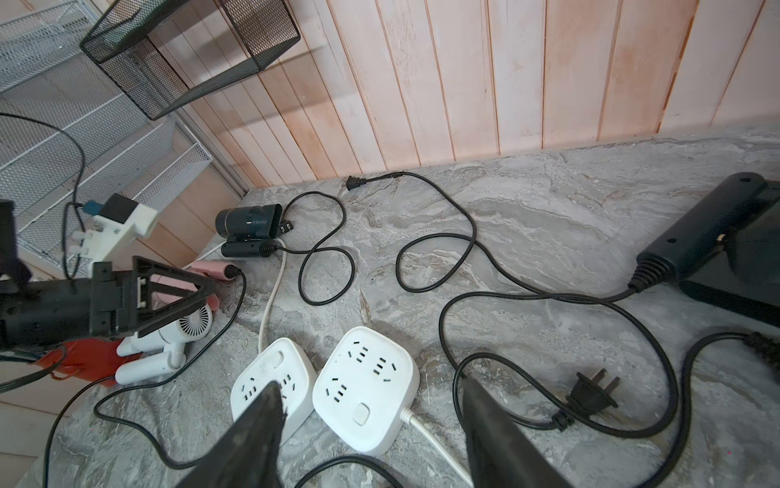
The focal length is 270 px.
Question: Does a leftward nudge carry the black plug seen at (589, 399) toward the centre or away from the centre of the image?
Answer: toward the centre

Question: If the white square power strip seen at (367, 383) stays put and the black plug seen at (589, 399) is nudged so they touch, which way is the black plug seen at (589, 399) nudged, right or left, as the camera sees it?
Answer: left

